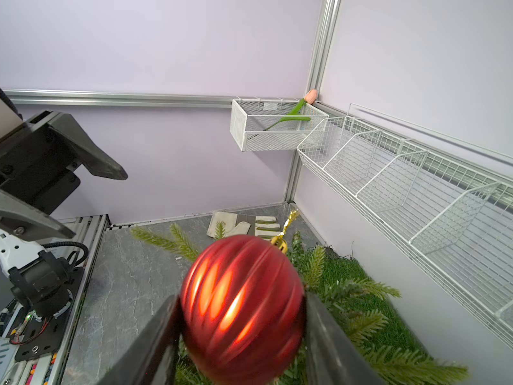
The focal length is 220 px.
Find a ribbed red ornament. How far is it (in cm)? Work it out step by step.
Pixel: (242, 289)
Edge pixels: (183, 313), (303, 307)
Size in pixels = sqrt((303 - 183)^2 + (313 - 307)^2) = 120 px
Real size ≈ 4.6 cm
Depth = focal length * real size / size in pixels = 220 * 4.6 / 120 = 8.4 cm
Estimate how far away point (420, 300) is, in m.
0.458
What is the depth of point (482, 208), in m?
0.348
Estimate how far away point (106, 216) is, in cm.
76.3
